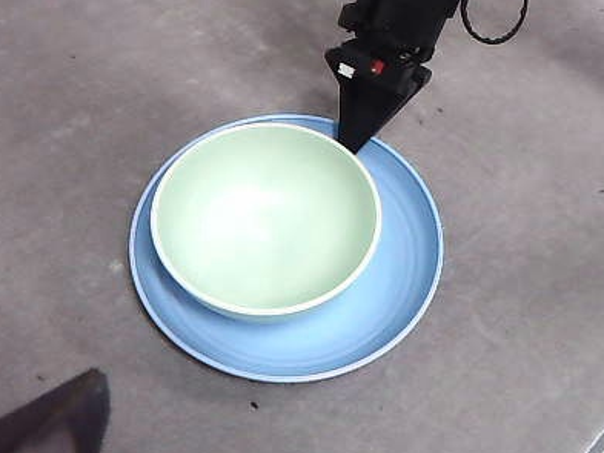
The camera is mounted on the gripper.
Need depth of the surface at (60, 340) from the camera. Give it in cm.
The surface at (60, 340) is at a depth of 43.9 centimetres.
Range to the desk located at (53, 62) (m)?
The estimated depth of the desk located at (53, 62) from the camera is 0.603 metres.
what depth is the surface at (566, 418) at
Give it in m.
The z-distance from the camera to the surface at (566, 418) is 0.411 metres.
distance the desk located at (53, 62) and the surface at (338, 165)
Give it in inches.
The real-world distance between the desk located at (53, 62) and the surface at (338, 165) is approximately 11.0 inches.
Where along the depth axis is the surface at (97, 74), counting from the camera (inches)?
The surface at (97, 74) is at a depth of 23.4 inches.
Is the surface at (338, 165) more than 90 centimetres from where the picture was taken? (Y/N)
N
